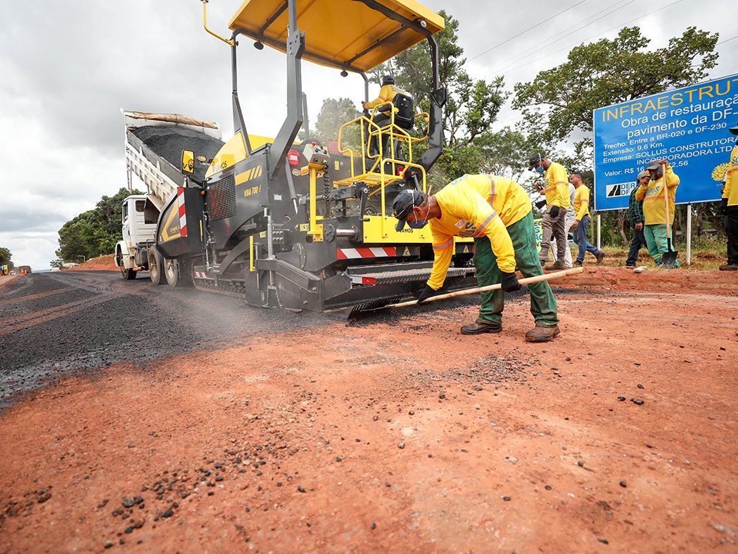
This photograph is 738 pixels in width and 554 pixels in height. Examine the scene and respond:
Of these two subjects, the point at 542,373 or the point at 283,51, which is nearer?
the point at 542,373

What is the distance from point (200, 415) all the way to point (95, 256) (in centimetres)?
4486

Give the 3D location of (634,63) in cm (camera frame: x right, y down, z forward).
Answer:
(963, -776, 1378)

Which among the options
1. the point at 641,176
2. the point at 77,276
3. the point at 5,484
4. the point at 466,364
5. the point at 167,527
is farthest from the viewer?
the point at 77,276

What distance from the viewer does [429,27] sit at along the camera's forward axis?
15.7 ft

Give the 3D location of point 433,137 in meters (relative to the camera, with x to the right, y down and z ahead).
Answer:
(0.86, -1.85, 5.12)

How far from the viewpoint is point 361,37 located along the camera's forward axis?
5.14 m

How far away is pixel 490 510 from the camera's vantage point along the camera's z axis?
3.95 feet

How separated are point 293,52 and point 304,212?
1.68 meters

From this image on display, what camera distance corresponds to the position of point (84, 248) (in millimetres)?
47005

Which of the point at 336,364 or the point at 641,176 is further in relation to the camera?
the point at 641,176

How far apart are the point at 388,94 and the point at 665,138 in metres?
7.19

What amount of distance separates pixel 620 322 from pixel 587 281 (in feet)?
10.1

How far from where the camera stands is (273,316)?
4515 mm

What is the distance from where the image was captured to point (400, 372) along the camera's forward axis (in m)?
2.48

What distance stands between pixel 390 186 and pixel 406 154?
1817 mm

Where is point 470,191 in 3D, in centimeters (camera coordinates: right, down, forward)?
(82, -69, 309)

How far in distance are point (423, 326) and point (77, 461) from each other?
9.30ft

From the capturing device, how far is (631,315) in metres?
3.95

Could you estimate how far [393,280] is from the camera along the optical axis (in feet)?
13.5

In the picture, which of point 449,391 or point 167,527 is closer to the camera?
point 167,527

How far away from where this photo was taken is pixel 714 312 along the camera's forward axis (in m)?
3.85

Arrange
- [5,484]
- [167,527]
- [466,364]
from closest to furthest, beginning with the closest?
1. [167,527]
2. [5,484]
3. [466,364]
